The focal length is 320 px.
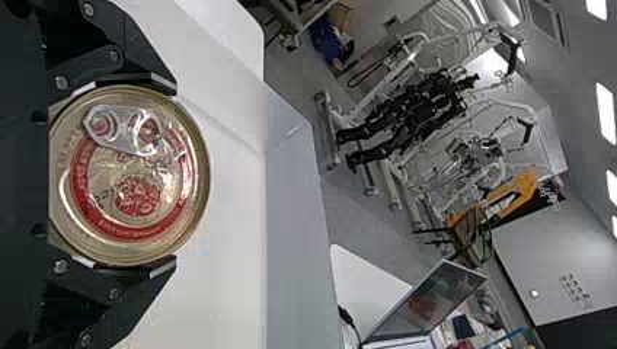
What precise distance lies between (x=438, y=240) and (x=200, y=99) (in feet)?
14.44

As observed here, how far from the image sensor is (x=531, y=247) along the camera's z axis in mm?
6535

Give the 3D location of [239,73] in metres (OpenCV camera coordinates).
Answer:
(-0.086, -0.118, 0.371)

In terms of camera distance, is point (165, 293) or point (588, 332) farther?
point (588, 332)

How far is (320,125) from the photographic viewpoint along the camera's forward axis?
3.24 m

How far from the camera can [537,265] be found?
20.986 feet

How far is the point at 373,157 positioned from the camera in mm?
3056

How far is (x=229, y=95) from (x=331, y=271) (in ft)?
0.80

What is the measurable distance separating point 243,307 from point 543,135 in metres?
7.12

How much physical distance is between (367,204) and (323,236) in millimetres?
2873

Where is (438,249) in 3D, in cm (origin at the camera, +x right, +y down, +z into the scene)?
(175.0, 106.0, 437.4)

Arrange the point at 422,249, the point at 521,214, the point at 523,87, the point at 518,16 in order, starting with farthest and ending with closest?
1. the point at 521,214
2. the point at 523,87
3. the point at 518,16
4. the point at 422,249

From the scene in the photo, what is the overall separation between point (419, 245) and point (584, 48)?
3.20 meters

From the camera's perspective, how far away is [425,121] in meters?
2.83

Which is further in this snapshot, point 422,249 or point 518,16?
point 518,16

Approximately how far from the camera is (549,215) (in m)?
6.54

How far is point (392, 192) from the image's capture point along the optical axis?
3.77 m

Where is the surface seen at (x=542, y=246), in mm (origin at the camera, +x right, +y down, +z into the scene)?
(4725, 1513, 6450)

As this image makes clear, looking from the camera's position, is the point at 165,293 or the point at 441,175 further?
the point at 441,175

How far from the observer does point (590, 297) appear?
19.205 ft

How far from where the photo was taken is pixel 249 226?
370mm

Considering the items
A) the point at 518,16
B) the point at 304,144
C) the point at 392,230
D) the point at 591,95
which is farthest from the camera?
the point at 518,16

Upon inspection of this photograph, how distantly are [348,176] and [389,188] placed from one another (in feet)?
3.10
